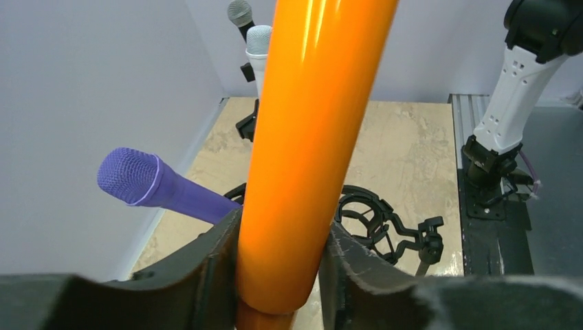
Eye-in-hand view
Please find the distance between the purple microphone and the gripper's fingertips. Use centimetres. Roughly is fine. 16 centimetres
